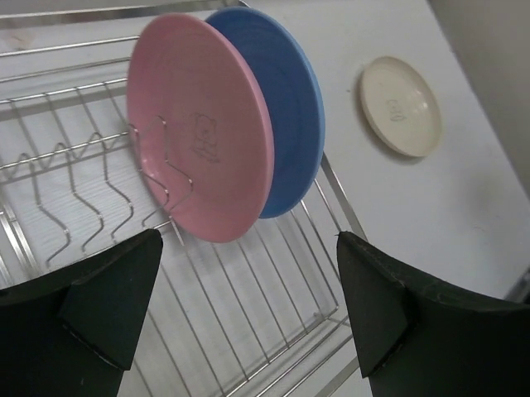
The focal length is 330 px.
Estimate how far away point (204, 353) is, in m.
0.356
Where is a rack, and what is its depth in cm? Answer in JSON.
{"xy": [248, 306], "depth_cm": 39.2}
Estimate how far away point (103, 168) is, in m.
0.355
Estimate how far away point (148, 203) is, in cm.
36.8
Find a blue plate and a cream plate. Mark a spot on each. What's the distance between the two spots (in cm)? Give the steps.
Blue plate: pixel (294, 124), depth ≈ 28.4 cm
Cream plate: pixel (400, 105), depth ≈ 61.0 cm
Offset in the image plane ≈ 26.2 cm
Depth offset = 61.0 - 28.4 = 32.6 cm
Straight-line distance = √(offset in the image plane² + depth offset²) = √(26.2² + 32.6²) = 41.8 cm
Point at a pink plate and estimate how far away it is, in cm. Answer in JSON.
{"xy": [203, 124], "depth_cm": 29.3}
